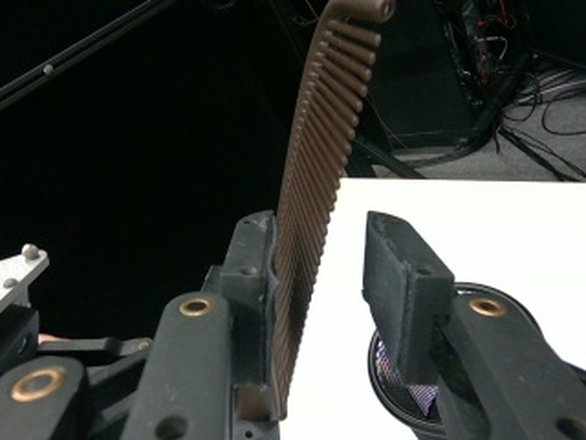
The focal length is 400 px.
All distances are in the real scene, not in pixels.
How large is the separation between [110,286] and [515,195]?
1.008 m

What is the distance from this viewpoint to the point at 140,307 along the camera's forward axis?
114.2 cm

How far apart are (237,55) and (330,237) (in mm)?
972

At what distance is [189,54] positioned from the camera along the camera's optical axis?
46.02 inches

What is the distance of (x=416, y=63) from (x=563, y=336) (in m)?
1.430

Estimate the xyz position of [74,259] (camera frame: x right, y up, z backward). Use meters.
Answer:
(-0.565, -0.102, -1.015)

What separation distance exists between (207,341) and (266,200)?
53.83 inches

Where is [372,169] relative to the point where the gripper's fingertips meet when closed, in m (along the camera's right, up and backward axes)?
(0.316, 0.211, -1.511)

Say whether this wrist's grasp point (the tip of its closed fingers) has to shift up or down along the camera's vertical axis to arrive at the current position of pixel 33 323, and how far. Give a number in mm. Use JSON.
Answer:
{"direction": "down", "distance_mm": 37}

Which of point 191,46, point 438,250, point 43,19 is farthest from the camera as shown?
point 191,46

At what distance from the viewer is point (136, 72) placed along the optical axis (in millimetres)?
1067

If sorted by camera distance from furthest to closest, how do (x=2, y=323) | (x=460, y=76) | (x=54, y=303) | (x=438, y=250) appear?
(x=460, y=76)
(x=54, y=303)
(x=438, y=250)
(x=2, y=323)

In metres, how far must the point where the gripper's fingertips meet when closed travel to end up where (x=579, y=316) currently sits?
0.268

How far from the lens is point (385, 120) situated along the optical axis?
1.710 metres

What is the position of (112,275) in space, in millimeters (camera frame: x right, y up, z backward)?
(-496, -153, -1083)

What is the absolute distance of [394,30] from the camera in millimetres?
1455

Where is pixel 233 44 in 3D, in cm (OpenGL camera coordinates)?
(-19.1, 56.0, -126.6)

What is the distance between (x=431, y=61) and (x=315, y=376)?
1.435 meters

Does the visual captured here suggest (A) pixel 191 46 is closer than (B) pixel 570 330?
No

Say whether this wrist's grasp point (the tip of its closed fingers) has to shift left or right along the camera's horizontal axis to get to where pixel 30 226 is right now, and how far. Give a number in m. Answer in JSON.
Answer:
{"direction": "left", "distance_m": 0.641}

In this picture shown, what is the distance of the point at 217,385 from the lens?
0.176 feet

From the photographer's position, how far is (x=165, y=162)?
3.781ft

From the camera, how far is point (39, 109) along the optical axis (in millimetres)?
929

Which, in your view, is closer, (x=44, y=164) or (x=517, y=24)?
(x=44, y=164)

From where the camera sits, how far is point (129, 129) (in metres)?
1.071

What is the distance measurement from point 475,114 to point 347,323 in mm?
1487
